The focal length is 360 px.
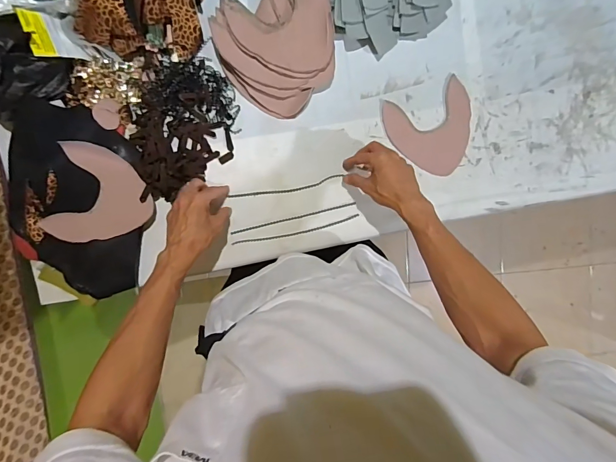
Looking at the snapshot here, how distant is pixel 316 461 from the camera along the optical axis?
0.665ft

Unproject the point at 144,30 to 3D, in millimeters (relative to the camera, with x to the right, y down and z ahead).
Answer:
(-260, -319, 566)

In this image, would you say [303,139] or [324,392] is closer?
[324,392]

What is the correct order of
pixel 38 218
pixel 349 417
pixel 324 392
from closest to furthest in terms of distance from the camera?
pixel 349 417 → pixel 324 392 → pixel 38 218

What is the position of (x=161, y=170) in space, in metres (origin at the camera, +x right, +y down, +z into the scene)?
(-0.244, -0.101, 0.593)

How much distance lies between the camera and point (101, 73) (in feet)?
1.889

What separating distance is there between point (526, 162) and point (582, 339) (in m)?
1.340

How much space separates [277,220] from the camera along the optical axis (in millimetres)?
663

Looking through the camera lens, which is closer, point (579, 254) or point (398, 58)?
point (398, 58)

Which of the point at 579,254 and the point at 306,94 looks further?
the point at 579,254

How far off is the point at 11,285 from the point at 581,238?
1985mm

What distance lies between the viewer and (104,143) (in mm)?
607

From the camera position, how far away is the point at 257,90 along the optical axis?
62.5 centimetres

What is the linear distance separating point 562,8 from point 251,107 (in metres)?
0.609

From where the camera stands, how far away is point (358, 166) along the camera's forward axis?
0.669 metres

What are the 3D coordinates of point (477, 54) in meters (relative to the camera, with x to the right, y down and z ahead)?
(0.314, -0.327, 0.675)

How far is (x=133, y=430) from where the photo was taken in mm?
362

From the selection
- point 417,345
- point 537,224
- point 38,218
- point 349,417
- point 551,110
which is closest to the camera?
point 349,417

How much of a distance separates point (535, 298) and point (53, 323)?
1786mm

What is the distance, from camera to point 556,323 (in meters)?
1.611

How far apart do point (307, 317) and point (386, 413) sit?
0.516 ft

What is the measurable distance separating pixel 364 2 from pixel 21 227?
69.6 centimetres

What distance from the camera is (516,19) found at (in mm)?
680
